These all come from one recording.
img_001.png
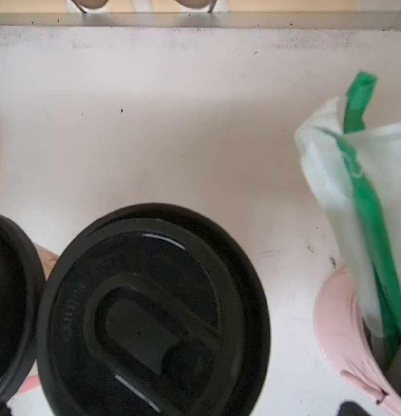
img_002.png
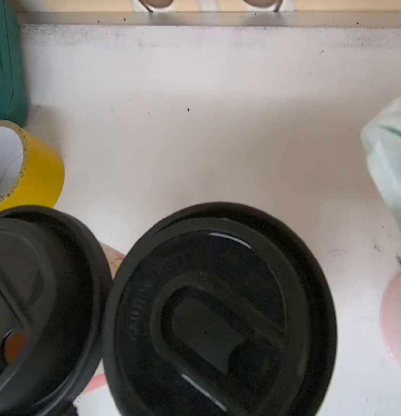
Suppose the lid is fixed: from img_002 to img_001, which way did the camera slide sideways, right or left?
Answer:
right
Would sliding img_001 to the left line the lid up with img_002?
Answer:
no
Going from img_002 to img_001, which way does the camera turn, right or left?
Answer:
right
